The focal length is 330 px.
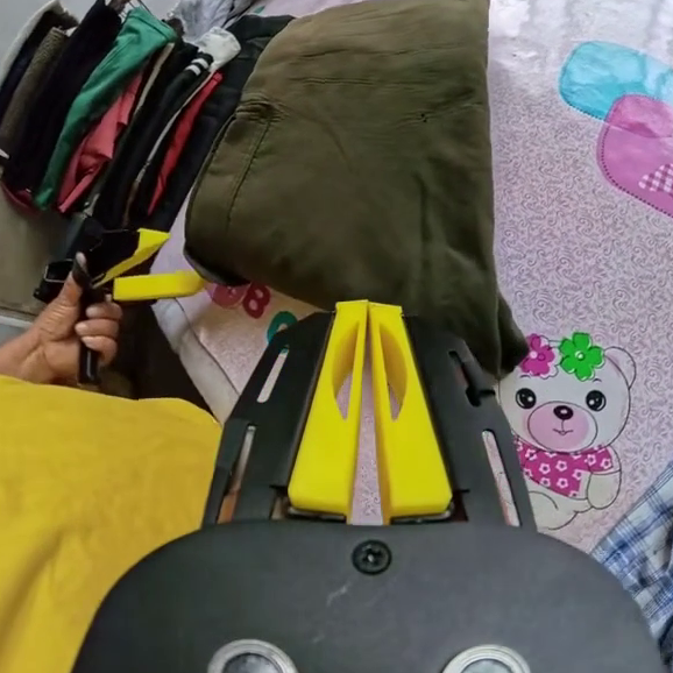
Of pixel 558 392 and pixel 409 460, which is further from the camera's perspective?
pixel 558 392

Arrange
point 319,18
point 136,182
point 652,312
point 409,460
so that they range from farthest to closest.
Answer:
point 136,182 > point 319,18 > point 652,312 > point 409,460

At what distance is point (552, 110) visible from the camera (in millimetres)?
249

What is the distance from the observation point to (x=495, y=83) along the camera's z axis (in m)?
0.286

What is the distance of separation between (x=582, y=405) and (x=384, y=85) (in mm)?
345

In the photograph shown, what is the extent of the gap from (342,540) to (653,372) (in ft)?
0.974

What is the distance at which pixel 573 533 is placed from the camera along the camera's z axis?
20.4cm

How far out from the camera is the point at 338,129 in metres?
0.276

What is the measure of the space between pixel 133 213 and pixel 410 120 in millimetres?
637

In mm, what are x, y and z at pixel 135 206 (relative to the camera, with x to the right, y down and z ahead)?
(-447, -270, 605)

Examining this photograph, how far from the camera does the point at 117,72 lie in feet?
1.319

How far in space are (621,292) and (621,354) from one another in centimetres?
5.4

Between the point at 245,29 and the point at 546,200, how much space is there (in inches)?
32.57

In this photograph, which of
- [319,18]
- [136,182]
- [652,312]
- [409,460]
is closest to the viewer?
[409,460]

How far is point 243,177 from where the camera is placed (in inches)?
12.70

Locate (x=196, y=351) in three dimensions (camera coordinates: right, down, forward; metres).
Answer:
(-0.220, 0.026, 0.489)

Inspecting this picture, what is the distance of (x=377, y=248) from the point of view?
0.873 ft

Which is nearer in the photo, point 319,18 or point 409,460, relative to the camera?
point 409,460

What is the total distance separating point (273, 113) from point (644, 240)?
0.401 m

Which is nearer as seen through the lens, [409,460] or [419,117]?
[409,460]

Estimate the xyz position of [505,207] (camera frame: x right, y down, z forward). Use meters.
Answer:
(0.166, -0.124, 0.275)

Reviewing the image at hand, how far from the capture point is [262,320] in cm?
41.8

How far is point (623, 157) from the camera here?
20.8 centimetres
